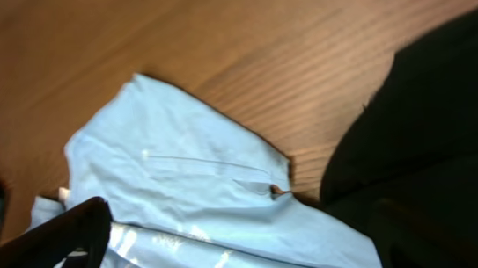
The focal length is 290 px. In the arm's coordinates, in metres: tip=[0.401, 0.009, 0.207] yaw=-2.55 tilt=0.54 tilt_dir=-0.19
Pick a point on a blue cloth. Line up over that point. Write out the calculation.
Blue cloth: at (183, 171)
Going straight down, the gripper lands at: (323, 131)
Gap right in the image ≈ -0.173 m
Gap up in the image ≈ -0.063 m
Image right, in the arm's axes = (cos(yaw), sin(yaw)) = (cos(-2.55), sin(-2.55)) = (-0.830, -0.558)
Image up, in the arm's axes = (-sin(yaw), cos(yaw)) = (0.558, -0.830)
Move = gap right × image right + gap up × image up = -0.173 × (-0.830, -0.558) + (-0.063) × (0.558, -0.830) = (0.108, 0.149) m
Goal = tip + move = (0.401, 0.009) + (0.108, 0.149) = (0.509, 0.158) m
Distance to move = √(0.108² + 0.149²) = 0.184 m
Lined up to begin with (within 0.02 m)? 0.184 ≥ 0.02, so no
